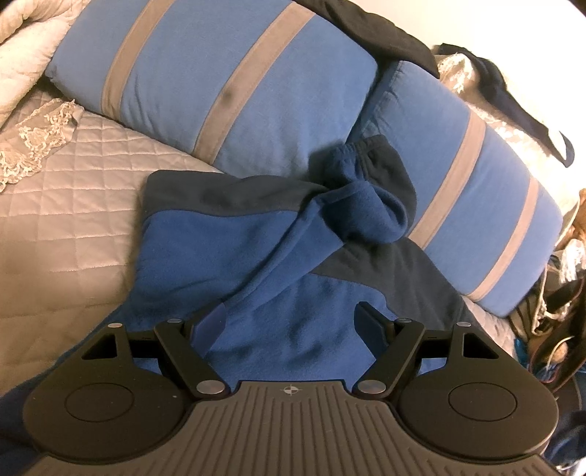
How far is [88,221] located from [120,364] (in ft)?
0.801

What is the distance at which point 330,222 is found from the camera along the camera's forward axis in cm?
32.2

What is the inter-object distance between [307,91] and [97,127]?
1.130 ft

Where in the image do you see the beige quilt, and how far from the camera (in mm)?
(66, 204), 228 mm

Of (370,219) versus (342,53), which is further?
(342,53)

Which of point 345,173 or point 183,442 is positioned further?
point 345,173

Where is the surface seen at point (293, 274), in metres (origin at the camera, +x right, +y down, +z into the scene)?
(0.004, 0.028, 0.265)

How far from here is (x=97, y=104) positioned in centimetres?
32.5

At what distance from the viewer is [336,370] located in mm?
224

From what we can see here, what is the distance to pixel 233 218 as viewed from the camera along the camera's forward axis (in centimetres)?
28.1

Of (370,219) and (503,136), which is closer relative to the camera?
(370,219)

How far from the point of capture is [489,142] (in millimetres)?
378

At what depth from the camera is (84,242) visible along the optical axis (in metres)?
0.212

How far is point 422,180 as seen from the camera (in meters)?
0.398

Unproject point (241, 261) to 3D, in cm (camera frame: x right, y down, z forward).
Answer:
(-4.5, 1.4, 25.1)

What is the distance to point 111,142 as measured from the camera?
336 millimetres

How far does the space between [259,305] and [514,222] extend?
0.523 meters

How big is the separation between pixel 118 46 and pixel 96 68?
0.051 meters

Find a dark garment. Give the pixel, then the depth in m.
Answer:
[373, 26], 0.367 m
